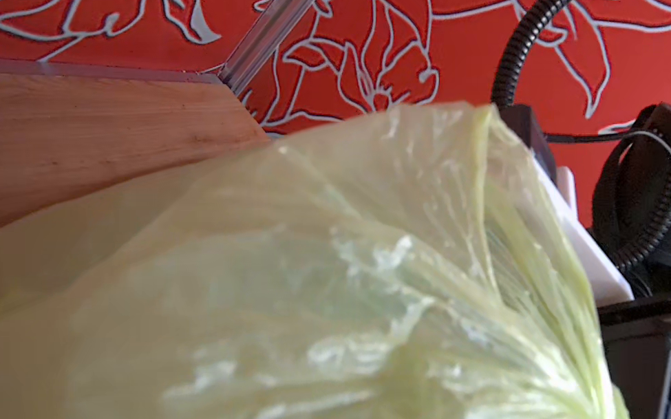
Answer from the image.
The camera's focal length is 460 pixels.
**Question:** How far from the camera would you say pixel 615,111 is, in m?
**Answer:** 0.600 m.

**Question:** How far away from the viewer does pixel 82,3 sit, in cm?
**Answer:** 52.6 cm.

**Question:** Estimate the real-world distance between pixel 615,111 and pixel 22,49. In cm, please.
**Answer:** 69.2 cm.

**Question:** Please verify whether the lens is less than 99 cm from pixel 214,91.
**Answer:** Yes.

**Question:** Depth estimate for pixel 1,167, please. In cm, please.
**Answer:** 42.1 cm.

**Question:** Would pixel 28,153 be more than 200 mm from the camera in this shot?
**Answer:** Yes.

